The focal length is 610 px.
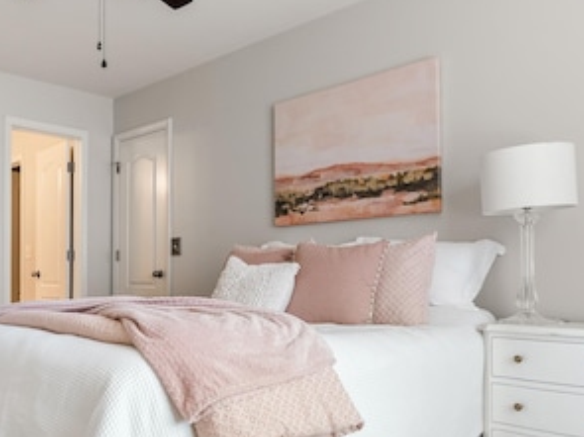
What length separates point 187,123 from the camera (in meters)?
4.62

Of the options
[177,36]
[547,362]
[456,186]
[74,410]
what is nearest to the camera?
[74,410]

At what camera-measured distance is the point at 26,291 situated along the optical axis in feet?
18.6

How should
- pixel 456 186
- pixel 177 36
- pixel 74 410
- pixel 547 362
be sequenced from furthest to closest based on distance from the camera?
1. pixel 177 36
2. pixel 456 186
3. pixel 547 362
4. pixel 74 410

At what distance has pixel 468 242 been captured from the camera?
3.19 meters

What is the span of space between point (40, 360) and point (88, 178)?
11.5ft

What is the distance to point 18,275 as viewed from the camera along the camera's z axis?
19.6ft

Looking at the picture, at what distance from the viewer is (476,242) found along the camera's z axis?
3.12 metres

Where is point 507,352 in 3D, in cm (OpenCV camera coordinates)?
(85, 56, 266)

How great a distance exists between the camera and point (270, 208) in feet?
13.3

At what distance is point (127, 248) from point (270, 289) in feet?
7.77

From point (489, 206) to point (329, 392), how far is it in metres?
1.32

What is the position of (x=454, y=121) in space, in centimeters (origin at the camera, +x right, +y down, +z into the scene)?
(77, -47, 332)

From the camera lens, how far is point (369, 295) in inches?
111

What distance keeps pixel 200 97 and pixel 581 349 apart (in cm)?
304

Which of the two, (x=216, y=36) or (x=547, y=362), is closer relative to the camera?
(x=547, y=362)

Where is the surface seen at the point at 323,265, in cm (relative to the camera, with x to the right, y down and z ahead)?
(13, 24, 301)

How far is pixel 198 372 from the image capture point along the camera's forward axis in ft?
5.09

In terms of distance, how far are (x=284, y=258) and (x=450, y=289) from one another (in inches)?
33.4

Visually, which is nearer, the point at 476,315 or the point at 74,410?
the point at 74,410

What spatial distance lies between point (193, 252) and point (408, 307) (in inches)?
83.8

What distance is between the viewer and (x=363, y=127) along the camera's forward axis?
11.9 ft
